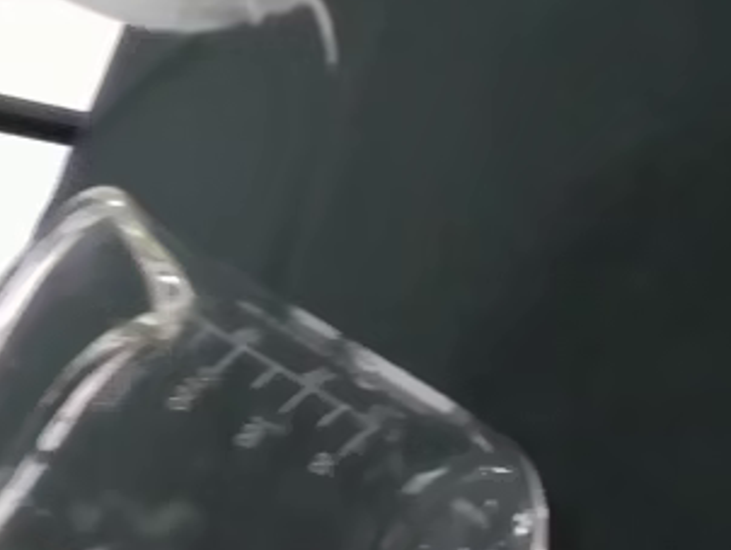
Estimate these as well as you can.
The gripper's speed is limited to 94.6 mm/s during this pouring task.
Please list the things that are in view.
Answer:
A clear beaker with a printed scale, a pale object at the top edge, a dark background, and a bright white area crossed by a dark bar are in view.
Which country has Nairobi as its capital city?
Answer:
Kenya.
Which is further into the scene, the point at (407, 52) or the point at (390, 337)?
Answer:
point at (407, 52)
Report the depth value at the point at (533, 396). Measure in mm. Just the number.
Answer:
295
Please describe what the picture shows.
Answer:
The picture shows a slightly blurred, clear spouted vessel with white graduation marks, tilted against a dark background, with a pale object at the top edge and a bright area at the left.
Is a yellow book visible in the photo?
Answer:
No, none is visible.
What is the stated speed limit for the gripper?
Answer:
The stated speed limit for the gripper is 94.6 mm/s.
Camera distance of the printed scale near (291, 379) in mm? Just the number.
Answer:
248
